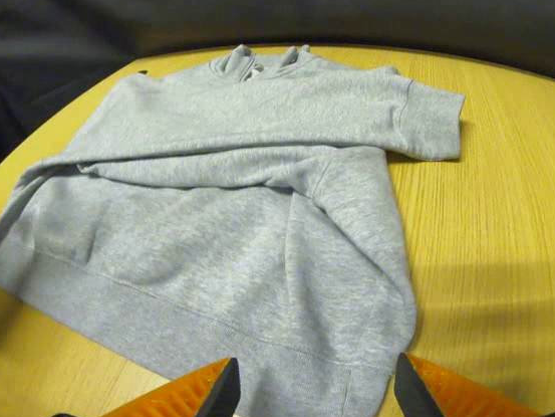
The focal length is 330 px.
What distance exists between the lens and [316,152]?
0.246m

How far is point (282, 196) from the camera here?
0.795 feet

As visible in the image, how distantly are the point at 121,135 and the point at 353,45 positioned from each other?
0.438 meters

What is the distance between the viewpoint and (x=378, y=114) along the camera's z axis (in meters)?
0.281

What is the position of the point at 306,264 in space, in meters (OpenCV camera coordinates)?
(0.018, 0.039, 0.195)

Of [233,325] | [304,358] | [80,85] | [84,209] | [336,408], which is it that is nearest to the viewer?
[336,408]

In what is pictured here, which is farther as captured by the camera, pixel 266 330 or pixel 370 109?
pixel 370 109

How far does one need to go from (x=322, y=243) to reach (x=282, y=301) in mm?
51

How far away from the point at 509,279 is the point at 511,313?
0.090 ft

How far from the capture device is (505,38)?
0.378 metres

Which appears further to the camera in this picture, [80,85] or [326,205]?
[80,85]

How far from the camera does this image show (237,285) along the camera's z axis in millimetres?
199

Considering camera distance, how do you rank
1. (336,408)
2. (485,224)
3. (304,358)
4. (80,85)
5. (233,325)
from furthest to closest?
1. (80,85)
2. (485,224)
3. (233,325)
4. (304,358)
5. (336,408)

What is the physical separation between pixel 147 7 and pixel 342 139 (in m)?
0.599

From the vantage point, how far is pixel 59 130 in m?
0.469

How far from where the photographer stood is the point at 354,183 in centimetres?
22.0

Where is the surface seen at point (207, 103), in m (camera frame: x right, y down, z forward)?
(-0.087, -0.144, 0.368)

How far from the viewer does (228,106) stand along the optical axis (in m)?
0.356

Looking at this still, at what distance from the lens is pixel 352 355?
155mm

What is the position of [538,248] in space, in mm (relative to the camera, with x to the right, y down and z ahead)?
(191, 30, 178)

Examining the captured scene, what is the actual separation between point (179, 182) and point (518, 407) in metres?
0.281

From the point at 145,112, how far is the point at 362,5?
0.403m

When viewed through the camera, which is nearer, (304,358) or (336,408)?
(336,408)
